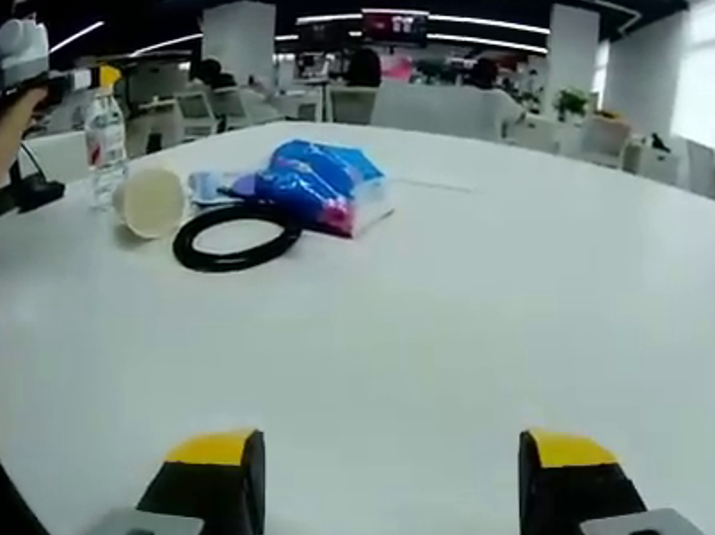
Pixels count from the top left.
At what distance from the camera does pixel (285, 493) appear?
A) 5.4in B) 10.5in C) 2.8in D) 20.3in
A
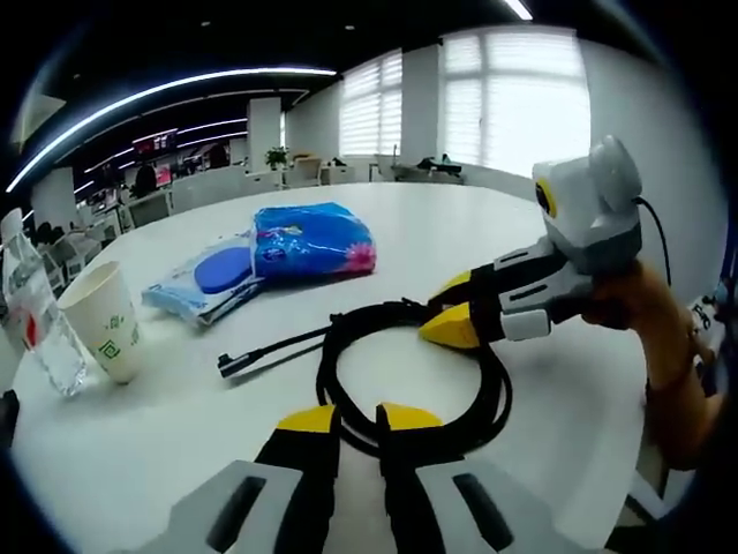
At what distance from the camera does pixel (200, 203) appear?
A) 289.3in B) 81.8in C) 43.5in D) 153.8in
C
